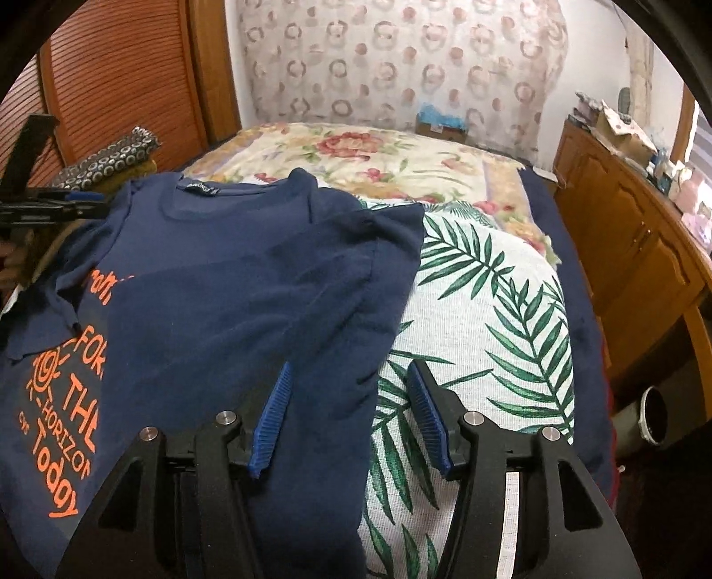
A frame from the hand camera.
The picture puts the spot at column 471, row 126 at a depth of 1.41 metres.
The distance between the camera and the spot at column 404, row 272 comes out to 0.14 metres.
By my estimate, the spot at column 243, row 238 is 0.18 metres from the camera.
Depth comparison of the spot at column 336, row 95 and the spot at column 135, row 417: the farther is the spot at column 336, row 95.
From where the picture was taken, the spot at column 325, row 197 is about 0.18 metres away.
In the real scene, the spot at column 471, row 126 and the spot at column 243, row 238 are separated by 1.85 metres, point to point.
